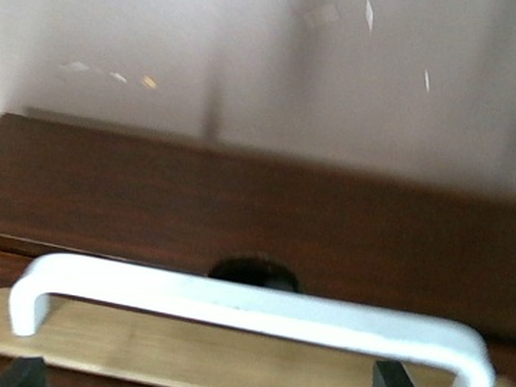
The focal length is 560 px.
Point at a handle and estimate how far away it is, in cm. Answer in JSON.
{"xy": [254, 307], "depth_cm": 17.8}
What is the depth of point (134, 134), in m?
0.333
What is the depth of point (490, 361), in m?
0.207
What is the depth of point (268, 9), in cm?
28.4
